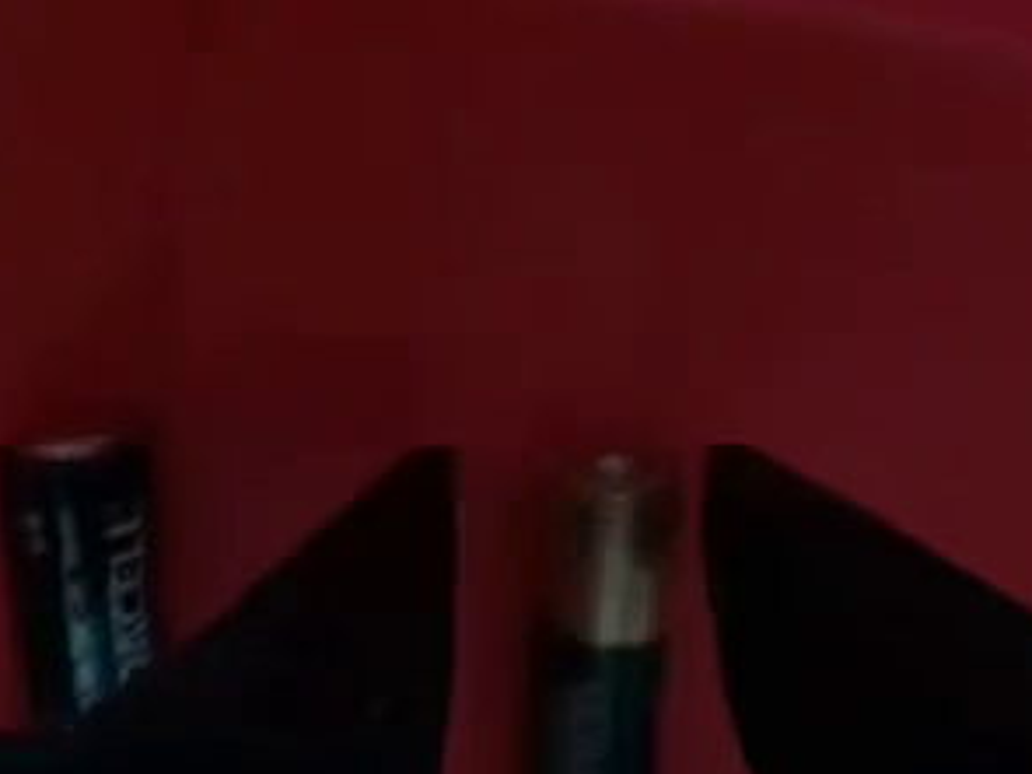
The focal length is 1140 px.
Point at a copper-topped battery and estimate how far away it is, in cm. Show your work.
Position in the image: (592, 660)
Edges: (534, 677), (660, 684)
Span in the image = sqrt((660 - 534)^2 + (684 - 677)^2) = 126 px
Actual span: about 1.3 cm
Depth = focal length * actual span / span in the image = 1140 * 1.3 / 126 = 11.8 cm
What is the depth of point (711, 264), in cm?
12.0
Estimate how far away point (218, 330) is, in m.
0.114
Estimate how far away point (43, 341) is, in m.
0.112
